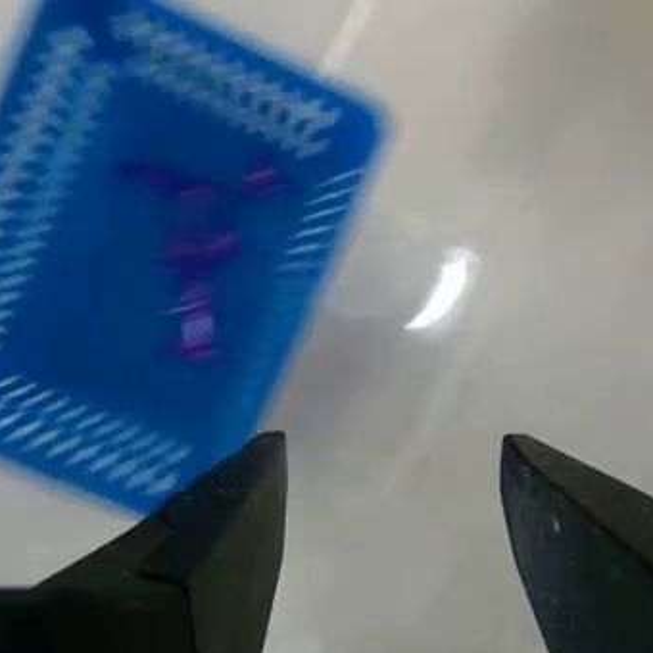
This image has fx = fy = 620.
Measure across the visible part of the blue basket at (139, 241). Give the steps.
Physical size ~ 14.8 cm
Opposite edges: (38, 471), (229, 38)
Size in the image = sqrt((229 - 38)**2 + (471 - 38)**2) = 473 px
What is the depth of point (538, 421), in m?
0.27
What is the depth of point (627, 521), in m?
0.07
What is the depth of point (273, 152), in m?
0.24
